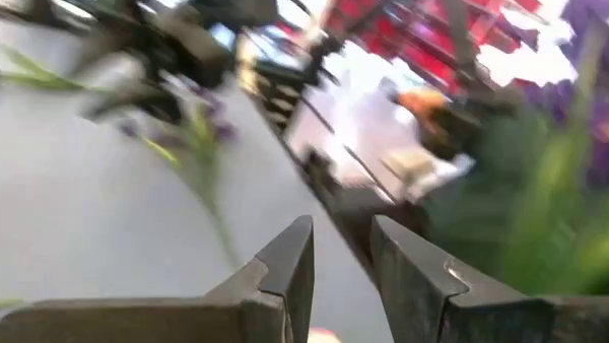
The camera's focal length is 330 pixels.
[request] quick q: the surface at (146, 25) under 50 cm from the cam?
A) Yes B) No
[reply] A) Yes
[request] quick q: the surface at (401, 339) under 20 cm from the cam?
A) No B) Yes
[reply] B) Yes
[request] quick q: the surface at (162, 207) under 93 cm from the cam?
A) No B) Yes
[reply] B) Yes
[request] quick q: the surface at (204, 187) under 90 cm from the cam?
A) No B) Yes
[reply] B) Yes
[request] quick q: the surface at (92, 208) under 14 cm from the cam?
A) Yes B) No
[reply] B) No
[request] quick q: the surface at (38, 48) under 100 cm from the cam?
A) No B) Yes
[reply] B) Yes
